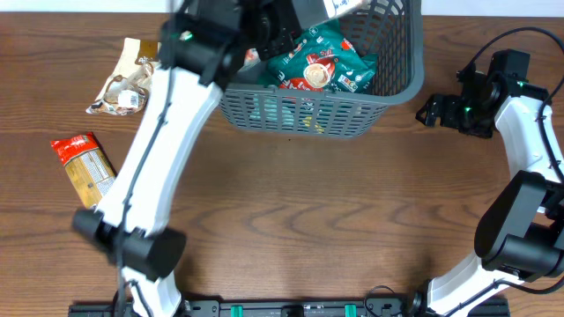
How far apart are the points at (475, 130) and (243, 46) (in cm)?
55.2
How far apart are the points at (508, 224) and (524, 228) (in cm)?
1.8
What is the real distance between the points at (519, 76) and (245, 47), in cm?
49.0
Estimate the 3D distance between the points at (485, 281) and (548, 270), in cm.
8.6
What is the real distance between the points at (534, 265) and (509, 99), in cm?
24.7
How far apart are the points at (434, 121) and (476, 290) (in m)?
0.36
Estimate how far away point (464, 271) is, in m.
0.59
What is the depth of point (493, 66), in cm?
71.2
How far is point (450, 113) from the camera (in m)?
0.79
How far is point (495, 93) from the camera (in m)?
0.63
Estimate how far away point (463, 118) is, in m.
0.77
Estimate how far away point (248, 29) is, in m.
0.49
